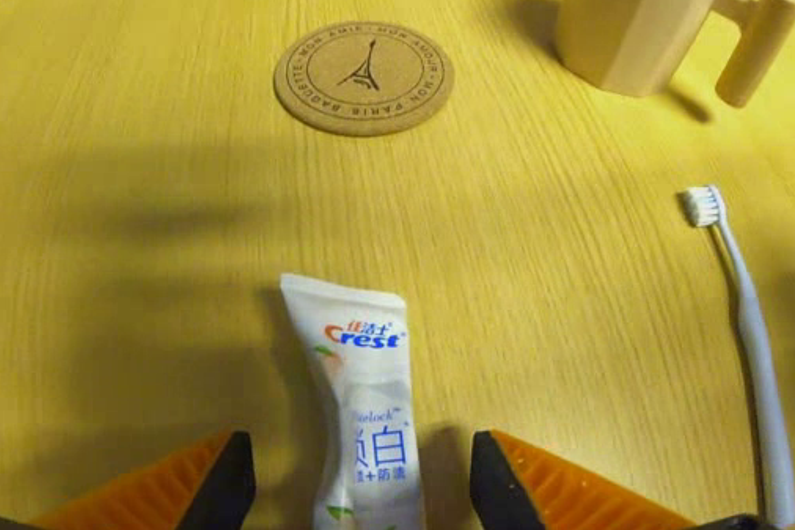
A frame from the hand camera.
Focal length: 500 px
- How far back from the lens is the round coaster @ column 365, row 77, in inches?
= 9.7
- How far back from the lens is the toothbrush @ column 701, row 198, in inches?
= 7.8
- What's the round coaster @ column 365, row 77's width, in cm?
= 9.0
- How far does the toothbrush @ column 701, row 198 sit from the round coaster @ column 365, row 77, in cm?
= 17.9
